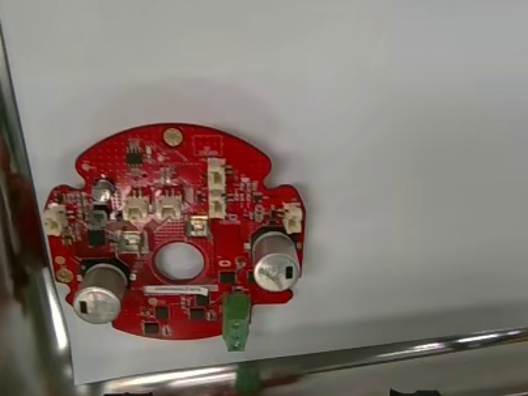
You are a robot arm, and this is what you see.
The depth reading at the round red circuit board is 182 millimeters.
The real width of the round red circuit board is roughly 91 millimeters.
